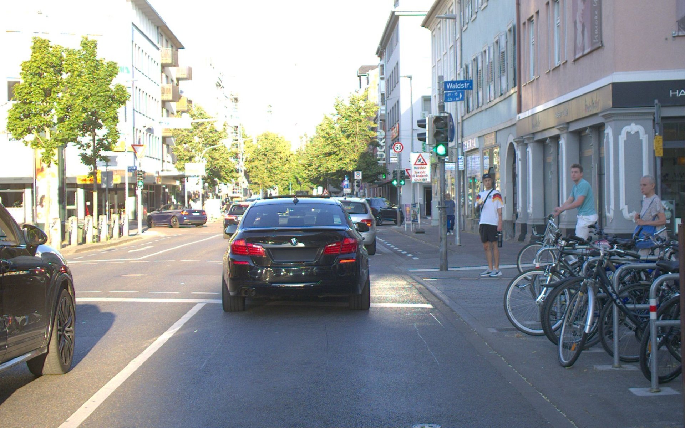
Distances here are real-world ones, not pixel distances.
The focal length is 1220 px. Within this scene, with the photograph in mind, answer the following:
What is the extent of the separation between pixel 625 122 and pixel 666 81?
118 cm

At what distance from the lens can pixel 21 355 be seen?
8.74 m

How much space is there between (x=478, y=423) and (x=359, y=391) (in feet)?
5.07

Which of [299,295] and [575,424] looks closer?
[575,424]

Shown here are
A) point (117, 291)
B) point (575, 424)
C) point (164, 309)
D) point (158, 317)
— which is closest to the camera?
point (575, 424)

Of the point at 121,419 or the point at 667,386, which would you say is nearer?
the point at 121,419

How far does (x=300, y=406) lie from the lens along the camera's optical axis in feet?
28.5

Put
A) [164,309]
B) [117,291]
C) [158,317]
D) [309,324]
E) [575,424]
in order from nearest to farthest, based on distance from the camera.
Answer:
[575,424] < [309,324] < [158,317] < [164,309] < [117,291]

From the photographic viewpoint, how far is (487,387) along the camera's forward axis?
955 cm

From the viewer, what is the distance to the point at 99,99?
4369cm

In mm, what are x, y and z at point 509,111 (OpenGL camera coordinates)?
(5947, 3418, -43015)

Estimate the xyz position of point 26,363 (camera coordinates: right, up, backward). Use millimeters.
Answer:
(-2310, -1126, -9012)

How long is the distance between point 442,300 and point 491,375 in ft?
22.9

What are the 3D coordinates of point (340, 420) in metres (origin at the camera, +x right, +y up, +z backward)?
(0.00, -1.42, -8.28)

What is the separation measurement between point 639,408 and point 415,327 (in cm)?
534

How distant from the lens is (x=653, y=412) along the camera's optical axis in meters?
8.41

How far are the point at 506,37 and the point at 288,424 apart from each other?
37.0 metres

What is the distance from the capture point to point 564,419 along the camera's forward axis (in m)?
8.33

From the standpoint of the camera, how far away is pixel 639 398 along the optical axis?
8.87 metres

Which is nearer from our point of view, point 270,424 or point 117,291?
point 270,424

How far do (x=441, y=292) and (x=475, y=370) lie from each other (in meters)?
8.09

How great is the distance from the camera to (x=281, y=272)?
47.6 feet

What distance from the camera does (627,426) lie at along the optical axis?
7.88m
